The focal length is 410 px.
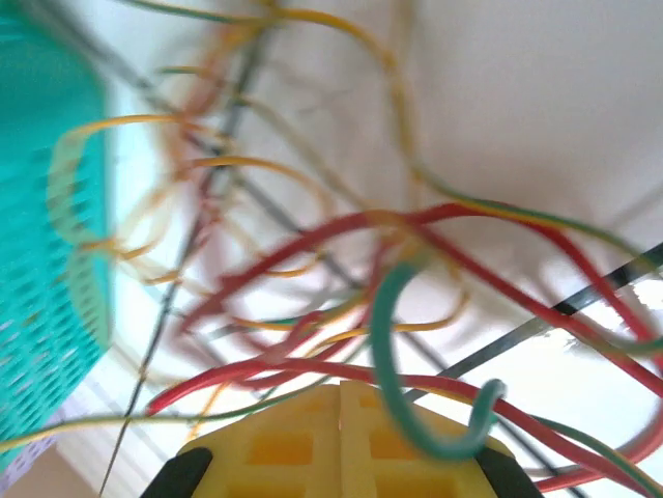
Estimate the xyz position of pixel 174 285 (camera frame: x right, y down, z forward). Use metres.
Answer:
(-0.073, 0.015, 0.189)

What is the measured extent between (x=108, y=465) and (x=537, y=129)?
567 millimetres

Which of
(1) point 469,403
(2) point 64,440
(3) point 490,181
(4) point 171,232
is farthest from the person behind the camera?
(2) point 64,440

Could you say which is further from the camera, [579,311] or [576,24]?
[579,311]

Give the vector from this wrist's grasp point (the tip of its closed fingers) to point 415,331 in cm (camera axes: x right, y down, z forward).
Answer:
(2.4, -1.1, 3.2)

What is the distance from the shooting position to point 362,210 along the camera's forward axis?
0.373 ft

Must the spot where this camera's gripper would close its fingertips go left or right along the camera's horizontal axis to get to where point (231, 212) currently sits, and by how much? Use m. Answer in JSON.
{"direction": "left", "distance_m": 0.037}

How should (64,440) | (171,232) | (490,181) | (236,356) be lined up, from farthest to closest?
(64,440), (236,356), (171,232), (490,181)

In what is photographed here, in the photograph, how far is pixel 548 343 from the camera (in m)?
0.103

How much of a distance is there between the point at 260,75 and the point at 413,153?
4.7 centimetres

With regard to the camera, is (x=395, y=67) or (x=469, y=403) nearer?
(x=395, y=67)

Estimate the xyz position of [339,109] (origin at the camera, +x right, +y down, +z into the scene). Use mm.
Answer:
(2, -36, 103)

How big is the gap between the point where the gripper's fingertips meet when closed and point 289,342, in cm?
5.7

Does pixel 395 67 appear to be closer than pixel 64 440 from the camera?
Yes

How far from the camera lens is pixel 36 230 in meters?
0.142

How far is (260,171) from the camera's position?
0.127m

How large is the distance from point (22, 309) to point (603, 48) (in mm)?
194

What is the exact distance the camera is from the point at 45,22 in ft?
0.474

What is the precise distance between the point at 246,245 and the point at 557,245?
9.9 cm

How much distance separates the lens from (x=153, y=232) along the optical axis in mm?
176

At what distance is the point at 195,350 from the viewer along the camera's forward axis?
210 mm

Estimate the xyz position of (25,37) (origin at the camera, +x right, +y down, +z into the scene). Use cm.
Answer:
(-10.1, -7.1, 13.4)

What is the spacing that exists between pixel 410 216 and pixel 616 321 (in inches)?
2.07

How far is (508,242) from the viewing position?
0.315 ft

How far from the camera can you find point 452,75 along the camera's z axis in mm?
85

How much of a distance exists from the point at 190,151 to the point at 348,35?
72mm

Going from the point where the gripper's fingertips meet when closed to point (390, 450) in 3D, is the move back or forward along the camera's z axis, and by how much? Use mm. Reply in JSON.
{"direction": "back", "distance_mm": 24}
